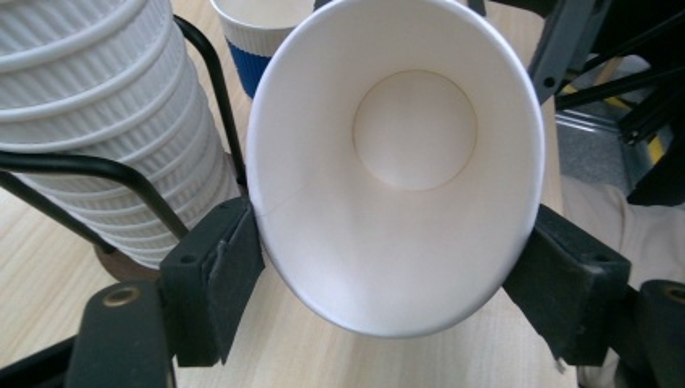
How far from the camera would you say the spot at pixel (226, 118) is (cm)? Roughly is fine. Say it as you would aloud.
Nineteen centimetres.
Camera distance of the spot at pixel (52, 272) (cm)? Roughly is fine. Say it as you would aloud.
Twenty-two centimetres.
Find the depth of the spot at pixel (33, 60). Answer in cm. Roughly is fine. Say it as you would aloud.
Nine centimetres.
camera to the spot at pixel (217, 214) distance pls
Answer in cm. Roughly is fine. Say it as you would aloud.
Eight centimetres.
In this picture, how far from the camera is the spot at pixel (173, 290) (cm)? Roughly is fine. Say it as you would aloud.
Six centimetres.
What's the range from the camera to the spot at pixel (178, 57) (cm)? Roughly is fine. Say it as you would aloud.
Thirteen centimetres.
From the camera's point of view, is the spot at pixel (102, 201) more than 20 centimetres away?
No.
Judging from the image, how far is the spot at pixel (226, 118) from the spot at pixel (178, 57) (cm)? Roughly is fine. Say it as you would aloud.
Six centimetres.
